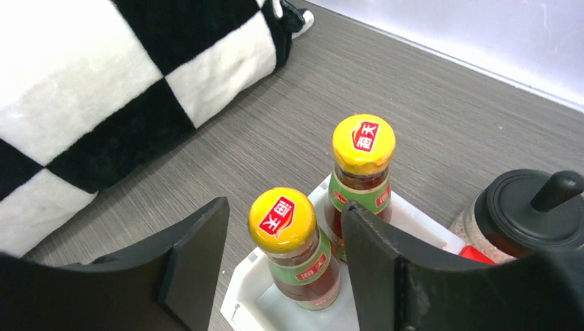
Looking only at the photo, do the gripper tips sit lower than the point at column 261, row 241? No.
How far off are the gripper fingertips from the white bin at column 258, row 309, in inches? The Euclidean distance from the gripper fingertips to the white bin is 7.2 inches.
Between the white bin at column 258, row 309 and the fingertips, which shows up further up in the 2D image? The fingertips are further up in the 2D image.
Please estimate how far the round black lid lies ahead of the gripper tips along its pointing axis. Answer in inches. The fingertips would draw level with the round black lid after a forward move of 1.1 inches.
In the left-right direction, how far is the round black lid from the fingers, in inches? The side-to-side move that centers the gripper on the round black lid is 6.6 inches right.
